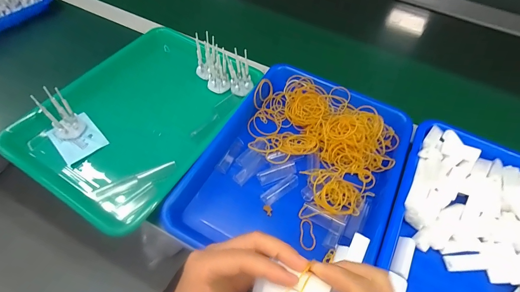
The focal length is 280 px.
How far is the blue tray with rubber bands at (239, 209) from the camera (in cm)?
40.0
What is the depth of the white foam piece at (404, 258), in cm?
33.9
